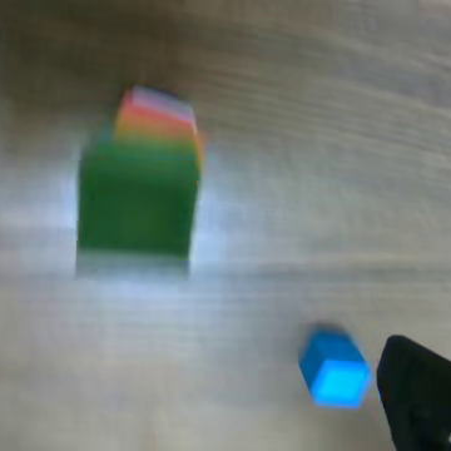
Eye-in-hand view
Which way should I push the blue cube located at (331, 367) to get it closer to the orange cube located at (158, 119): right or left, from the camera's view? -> Left
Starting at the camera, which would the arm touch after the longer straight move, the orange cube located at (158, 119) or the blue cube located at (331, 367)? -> The blue cube
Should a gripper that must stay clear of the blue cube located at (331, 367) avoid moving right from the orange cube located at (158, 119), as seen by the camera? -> Yes
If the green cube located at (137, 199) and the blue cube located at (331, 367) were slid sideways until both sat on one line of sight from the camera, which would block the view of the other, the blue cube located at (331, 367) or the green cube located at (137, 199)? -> The green cube
